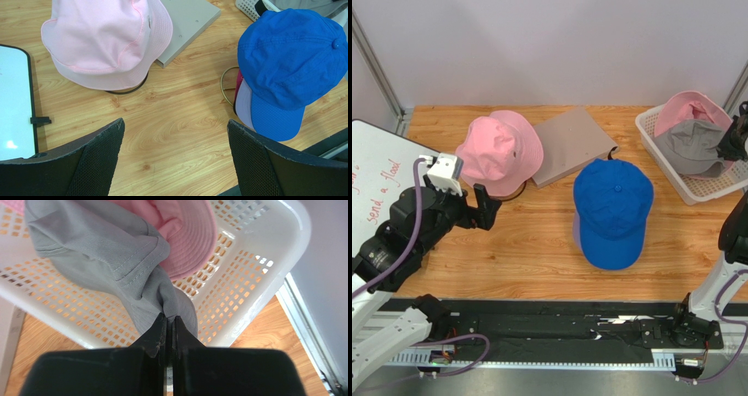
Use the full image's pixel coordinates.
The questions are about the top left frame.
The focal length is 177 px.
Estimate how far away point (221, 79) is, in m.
0.514
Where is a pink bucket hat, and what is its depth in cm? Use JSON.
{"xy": [102, 36], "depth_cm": 23.9}
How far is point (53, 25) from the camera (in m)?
0.237
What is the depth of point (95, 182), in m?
0.095
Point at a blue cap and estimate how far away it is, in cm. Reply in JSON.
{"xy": [290, 53], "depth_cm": 28.7}
